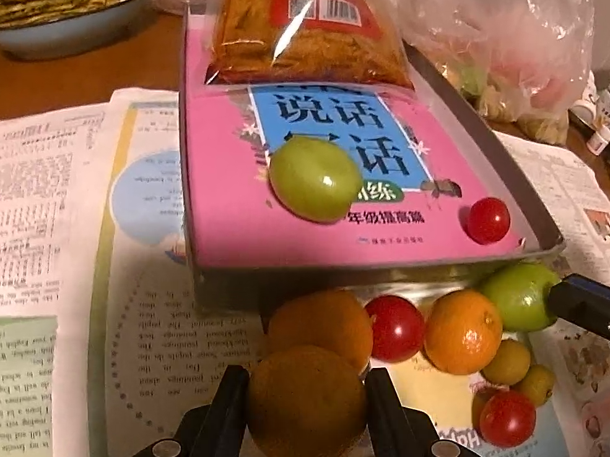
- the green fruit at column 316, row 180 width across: 2in
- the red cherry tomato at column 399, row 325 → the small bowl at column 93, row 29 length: 13in
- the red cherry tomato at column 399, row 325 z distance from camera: 6in
